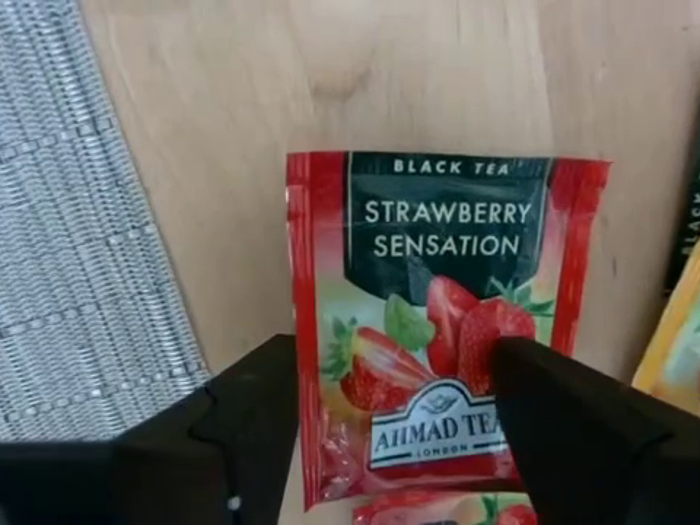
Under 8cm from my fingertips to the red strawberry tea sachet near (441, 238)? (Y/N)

Y

